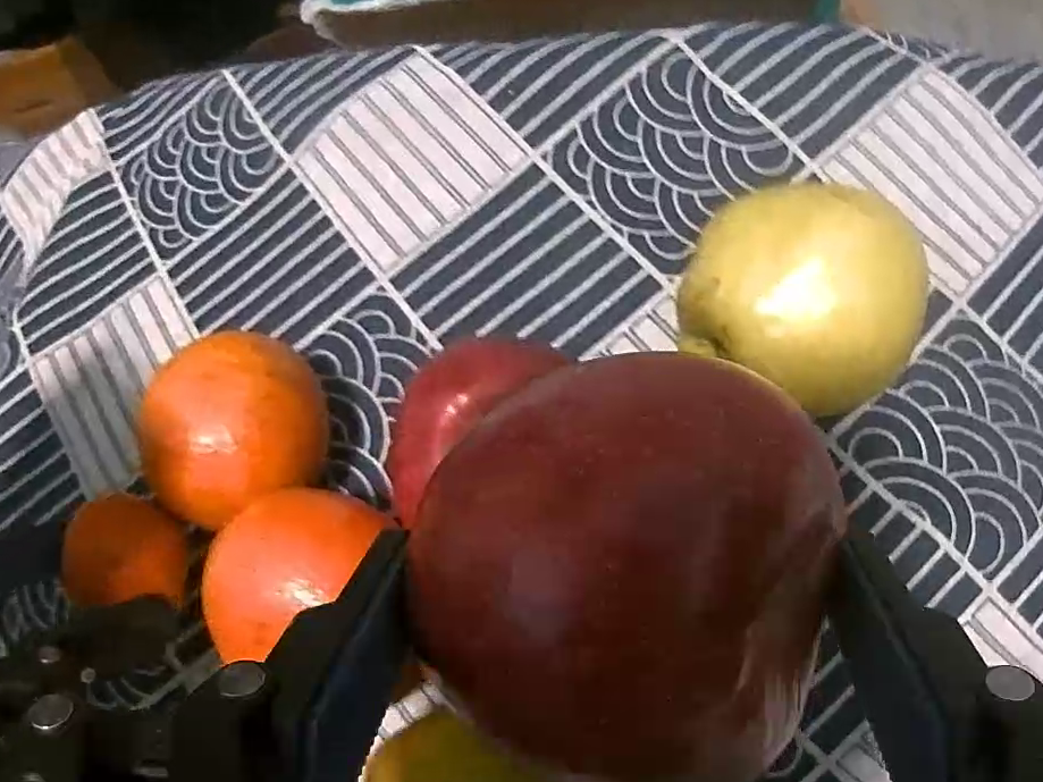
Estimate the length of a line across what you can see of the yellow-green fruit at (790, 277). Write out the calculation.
True size ≈ 6.7 cm
Endpoints: (702, 233), (916, 340)
Size in the image = sqrt((916 - 702)^2 + (340 - 233)^2) = 239 px
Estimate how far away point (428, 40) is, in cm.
42.7
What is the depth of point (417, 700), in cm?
18.9
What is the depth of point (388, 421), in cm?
22.9
